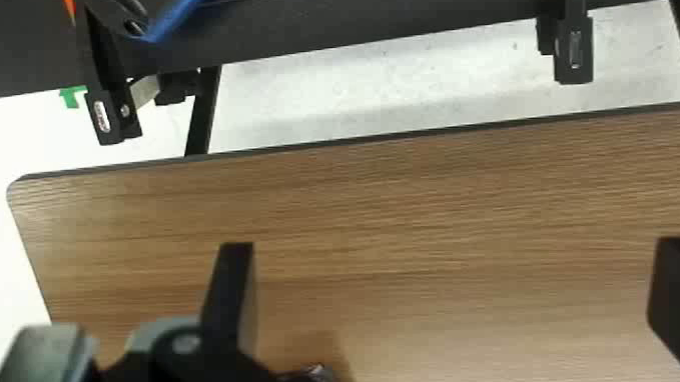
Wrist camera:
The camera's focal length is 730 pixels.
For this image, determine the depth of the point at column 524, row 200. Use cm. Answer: roughly 52.3 cm
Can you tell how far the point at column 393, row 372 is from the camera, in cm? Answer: roughly 60.0 cm
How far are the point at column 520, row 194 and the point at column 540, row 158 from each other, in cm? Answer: roughly 3.0 cm
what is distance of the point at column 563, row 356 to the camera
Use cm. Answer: roughly 56.4 cm
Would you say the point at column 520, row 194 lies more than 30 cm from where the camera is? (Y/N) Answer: Y
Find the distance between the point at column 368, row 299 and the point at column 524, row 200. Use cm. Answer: roughly 14.6 cm
